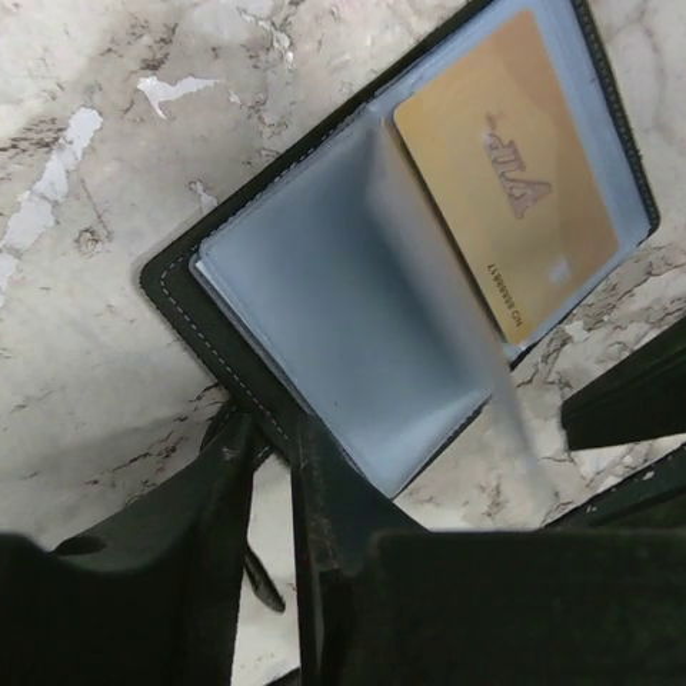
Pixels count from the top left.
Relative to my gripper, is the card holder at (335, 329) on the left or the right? Easy: right.
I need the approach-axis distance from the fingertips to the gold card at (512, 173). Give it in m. Approx. 0.08 metres.
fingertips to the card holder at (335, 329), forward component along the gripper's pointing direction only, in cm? 3 centimetres or so.
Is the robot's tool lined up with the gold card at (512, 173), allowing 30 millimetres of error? Nope
